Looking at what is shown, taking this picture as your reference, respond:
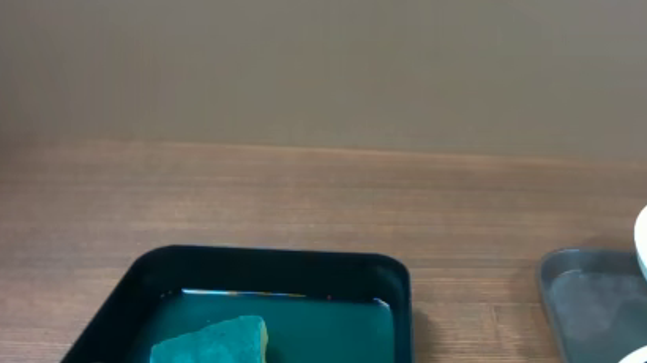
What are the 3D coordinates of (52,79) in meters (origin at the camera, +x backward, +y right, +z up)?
(-0.631, -0.309, 0.116)

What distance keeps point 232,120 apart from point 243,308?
12.19 inches

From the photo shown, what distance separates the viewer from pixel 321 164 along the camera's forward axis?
1.925 ft

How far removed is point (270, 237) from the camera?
45.4cm

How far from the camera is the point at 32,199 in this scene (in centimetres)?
52.3

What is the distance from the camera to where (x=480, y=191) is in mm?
523

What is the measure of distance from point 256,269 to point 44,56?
414 millimetres

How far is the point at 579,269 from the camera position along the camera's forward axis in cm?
39.7

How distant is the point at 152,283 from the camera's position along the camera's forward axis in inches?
14.81

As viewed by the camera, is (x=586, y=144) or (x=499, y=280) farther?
(x=586, y=144)

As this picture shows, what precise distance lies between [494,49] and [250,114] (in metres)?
0.29

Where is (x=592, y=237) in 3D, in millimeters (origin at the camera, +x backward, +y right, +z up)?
(-442, 246, -51)

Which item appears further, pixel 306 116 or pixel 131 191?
pixel 306 116

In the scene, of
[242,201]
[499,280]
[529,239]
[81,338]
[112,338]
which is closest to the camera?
[81,338]

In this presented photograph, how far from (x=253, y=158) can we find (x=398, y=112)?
0.18 metres

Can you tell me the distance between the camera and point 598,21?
0.52 meters

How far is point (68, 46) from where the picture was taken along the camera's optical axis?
1.996 ft

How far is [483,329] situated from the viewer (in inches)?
13.52

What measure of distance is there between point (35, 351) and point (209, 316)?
0.354 feet

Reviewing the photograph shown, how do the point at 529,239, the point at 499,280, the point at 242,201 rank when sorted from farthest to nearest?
the point at 242,201 → the point at 529,239 → the point at 499,280

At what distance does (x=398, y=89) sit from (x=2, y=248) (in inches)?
16.02

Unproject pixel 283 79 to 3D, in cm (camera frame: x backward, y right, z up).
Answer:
(-59.4, -4.3, 11.4)
